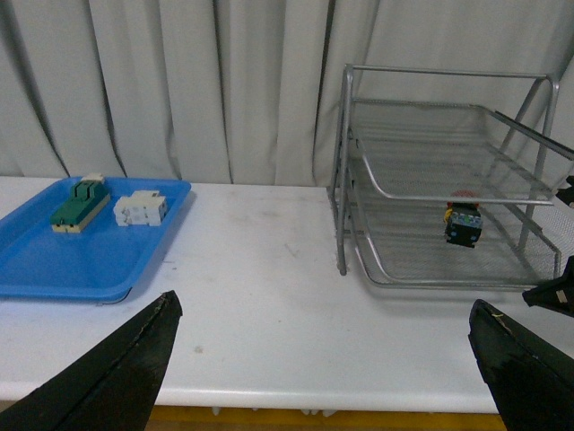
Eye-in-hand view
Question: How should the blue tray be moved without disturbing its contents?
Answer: Keep it level and move slowly.

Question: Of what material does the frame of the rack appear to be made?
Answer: Grey metal.

Question: So is the spot seen at (456, 229) left of the fingers, or right of them? Tell me briefly.
Answer: It's right for the spot seen at (456, 229).

Question: What is the projected distance from the fingertips to the spot seen at (456, 229) along the approach direction? Tell me briefly.
Answer: Approximately 280 mm.

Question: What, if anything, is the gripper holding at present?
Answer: The gripper is not holding anything.

Question: need to line the fingers up with the rack seen at (345, 162), which way, left or right? Tell me briefly.
Answer: Easy: right.

